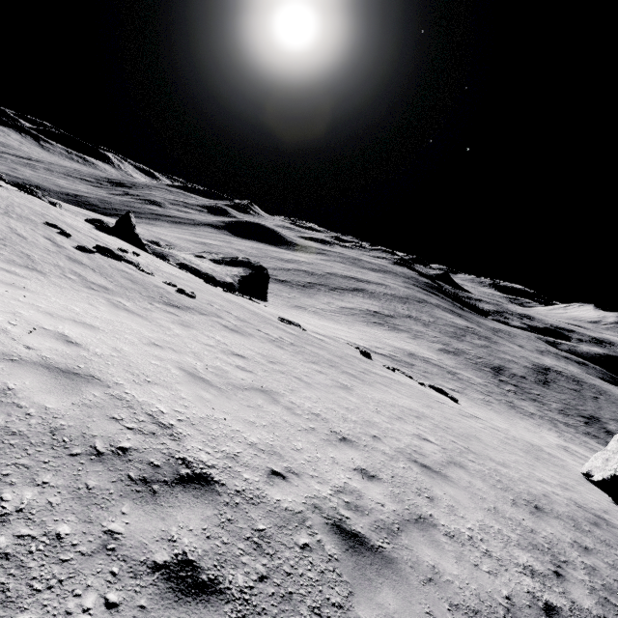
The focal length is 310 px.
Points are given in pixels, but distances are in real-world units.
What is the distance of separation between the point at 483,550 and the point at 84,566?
6.24 m

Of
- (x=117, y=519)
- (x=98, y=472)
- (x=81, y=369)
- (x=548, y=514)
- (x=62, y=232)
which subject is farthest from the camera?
(x=62, y=232)

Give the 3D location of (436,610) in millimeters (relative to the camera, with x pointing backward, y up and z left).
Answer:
(-3934, -3841, -1629)

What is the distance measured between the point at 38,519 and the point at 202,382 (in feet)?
13.0

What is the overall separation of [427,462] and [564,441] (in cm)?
2605

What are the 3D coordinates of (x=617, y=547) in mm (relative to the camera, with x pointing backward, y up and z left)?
(-8086, -6229, -8073)

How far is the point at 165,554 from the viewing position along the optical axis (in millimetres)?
2775

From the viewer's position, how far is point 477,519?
650 centimetres

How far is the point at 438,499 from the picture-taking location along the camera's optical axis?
6531mm

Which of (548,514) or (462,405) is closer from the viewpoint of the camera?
(548,514)

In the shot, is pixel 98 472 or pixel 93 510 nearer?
pixel 93 510

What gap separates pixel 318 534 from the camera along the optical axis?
3.99 m

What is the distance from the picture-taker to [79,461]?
3.07 metres

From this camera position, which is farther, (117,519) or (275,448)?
(275,448)

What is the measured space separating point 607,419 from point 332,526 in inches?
2165

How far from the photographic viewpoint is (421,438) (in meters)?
9.58

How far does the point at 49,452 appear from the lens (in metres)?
2.98

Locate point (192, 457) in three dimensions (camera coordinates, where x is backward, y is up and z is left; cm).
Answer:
(-395, -190, 149)

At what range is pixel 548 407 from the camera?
38094 millimetres

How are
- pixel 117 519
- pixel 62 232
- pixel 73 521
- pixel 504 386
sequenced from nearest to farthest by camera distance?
pixel 73 521 → pixel 117 519 → pixel 62 232 → pixel 504 386

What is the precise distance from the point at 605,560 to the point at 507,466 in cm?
322

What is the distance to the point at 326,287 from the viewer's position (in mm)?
77625

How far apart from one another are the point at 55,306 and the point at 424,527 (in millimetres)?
8241
